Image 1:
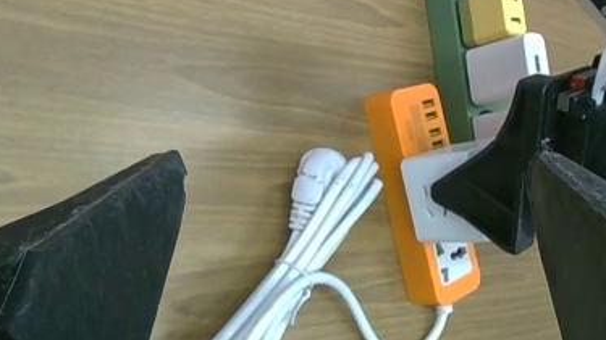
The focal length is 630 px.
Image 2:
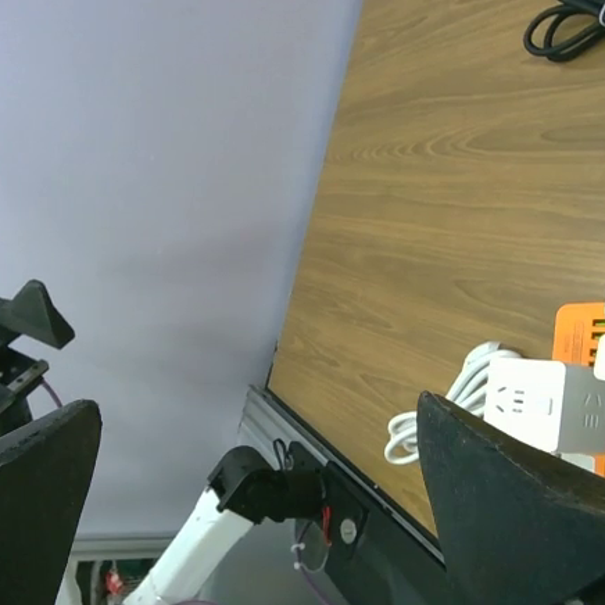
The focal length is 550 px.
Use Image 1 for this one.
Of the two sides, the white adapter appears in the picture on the right.
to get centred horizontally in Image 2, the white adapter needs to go left.
